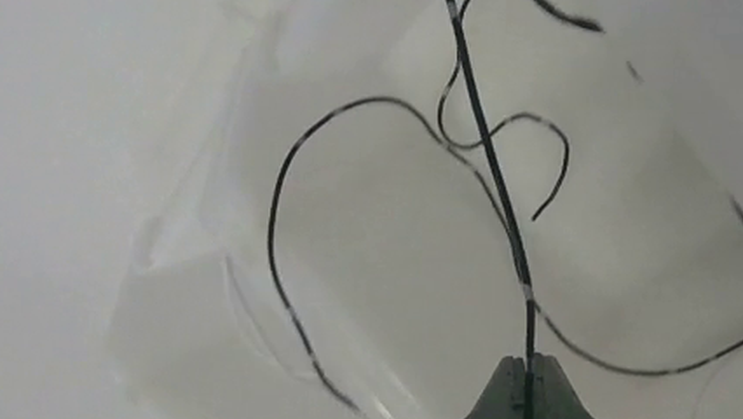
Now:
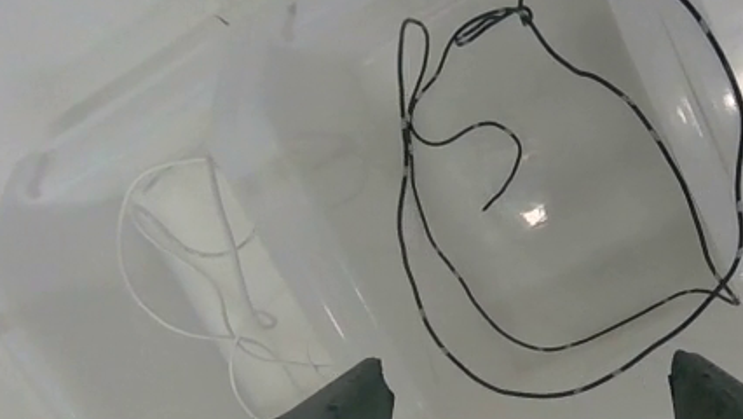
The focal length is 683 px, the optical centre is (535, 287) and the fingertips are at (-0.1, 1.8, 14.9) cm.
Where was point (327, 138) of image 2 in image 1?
[350, 167]
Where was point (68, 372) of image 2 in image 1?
out of view
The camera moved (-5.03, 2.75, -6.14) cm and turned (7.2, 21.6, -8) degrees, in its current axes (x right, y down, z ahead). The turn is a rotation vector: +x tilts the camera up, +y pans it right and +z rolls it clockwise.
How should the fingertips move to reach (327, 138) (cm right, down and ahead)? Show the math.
In image 1: (350, 167)
Lens distortion: small
Corrected for the turn = (350, 167) rotated by (-7.2, -21.6, 8) degrees = (50, 191)
Disparity in x = 50 - 327 = -277 px
Pixels from centre = 50 - 535 = -485 px
Depth = (focal length * move right - pixels from centre * move ahead) / disparity = (683 * (-5.03) - (-485) * (-6.14)) / (-277) = (-3435.49 - 2977.9) / (-277) = -6413.39 / (-277) = 23.2 cm
Right of the camera = (x - centre x) * depth / focal length = (327 - 535) * 23.2 / 683 = -7.1 cm
Down from the camera = (y - centre y) * depth / focal length = (138 - 287) * 23.2 / 683 = -5.1 cm
From the fingertips = (right, down, depth) - fingertips = (-7.1, -5.1, 23.2) - (-0.1, 1.8, 14.9) = (-7.0, -6.9, 8.3) cm
If I closed now, would that point be between the fingertips? no
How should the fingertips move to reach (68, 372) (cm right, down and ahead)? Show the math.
In image 1: out of view, so can't triangulate
Estimated depth: about 23.8 cm
Right of the camera: about -16.5 cm
Down from the camera: about 3.0 cm
From the fingertips = (right, down, depth) - fingertips = (-16.5, 3.0, 23.8) - (-0.1, 1.8, 14.9) = (-16.4, 1.2, 8.9) cm
If I closed now, would that point be between the fingertips? no
